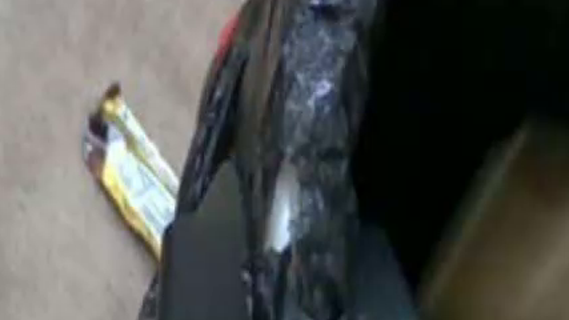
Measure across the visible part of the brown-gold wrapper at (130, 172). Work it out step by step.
Actual size ~ 6.1 cm
Opposite edges: (103, 190), (160, 154)
Size in the image = sqrt((160 - 103)**2 + (190 - 154)**2) = 67 px
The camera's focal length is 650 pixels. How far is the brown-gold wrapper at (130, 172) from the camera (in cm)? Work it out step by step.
Distance from the camera = focal length * actual size / size in the image = 650 * 6.1 / 67 = 59.2 cm
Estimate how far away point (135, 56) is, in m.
0.670
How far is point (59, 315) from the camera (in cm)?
47.7
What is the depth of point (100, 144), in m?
0.566
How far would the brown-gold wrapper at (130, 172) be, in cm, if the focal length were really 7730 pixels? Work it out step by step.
Distance from the camera = focal length * actual size / size in the image = 7730 * 6.1 / 67 = 703.8 cm
